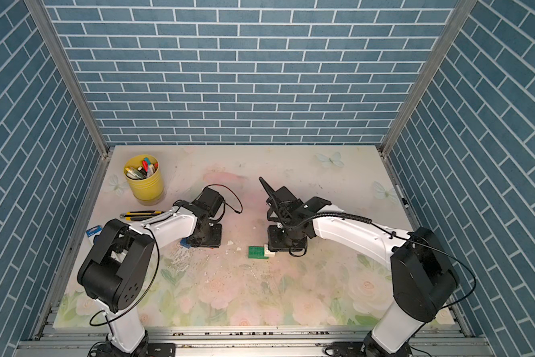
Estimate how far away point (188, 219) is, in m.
0.650
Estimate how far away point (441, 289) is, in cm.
47.7
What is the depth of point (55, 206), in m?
0.940
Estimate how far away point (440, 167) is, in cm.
95.3
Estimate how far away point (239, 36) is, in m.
0.909
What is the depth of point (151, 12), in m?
0.855
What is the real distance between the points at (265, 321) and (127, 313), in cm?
40.7
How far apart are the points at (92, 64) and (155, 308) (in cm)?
79.0
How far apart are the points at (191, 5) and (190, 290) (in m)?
0.821
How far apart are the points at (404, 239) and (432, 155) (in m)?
0.644
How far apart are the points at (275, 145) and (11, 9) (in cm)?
94.5
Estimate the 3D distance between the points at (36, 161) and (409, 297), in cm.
95.6
